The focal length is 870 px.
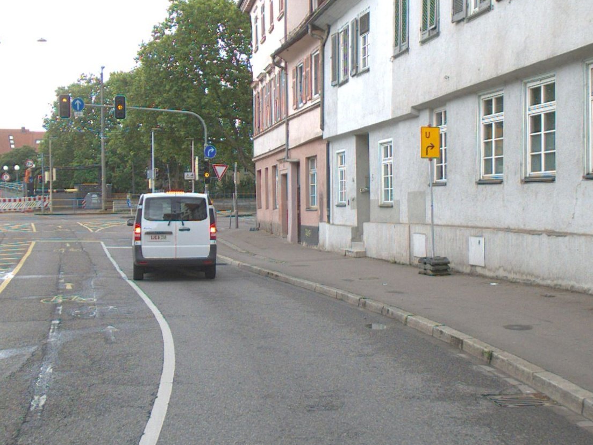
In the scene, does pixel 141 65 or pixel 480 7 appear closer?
pixel 480 7

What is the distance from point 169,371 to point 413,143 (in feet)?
44.9

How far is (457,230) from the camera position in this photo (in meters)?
18.1

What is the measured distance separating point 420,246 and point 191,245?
5.41 meters

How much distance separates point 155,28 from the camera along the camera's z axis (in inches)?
2634

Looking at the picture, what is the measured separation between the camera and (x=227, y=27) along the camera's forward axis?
66.3m

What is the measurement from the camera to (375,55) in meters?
23.1

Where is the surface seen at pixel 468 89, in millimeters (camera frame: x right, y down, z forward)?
(3422, -2543, 17323)

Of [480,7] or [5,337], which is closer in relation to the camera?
[5,337]

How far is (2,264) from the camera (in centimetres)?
2453

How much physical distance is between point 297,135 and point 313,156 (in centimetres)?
219

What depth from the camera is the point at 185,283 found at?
18275mm

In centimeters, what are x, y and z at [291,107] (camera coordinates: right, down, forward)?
(-18, -424, 3355)

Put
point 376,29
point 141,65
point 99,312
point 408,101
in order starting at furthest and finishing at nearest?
point 141,65, point 376,29, point 408,101, point 99,312

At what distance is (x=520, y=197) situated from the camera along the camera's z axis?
1566 centimetres

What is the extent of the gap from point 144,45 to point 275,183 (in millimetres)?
30274

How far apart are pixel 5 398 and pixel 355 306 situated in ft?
25.1

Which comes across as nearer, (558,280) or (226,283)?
(558,280)

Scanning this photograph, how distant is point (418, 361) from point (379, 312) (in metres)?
4.07

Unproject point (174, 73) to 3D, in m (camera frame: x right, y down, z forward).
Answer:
(-9.07, -10.60, 64.55)

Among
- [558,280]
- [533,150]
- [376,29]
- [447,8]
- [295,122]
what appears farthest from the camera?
[295,122]

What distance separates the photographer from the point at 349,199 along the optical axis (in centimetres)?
2680

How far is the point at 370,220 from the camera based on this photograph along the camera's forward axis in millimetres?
25940
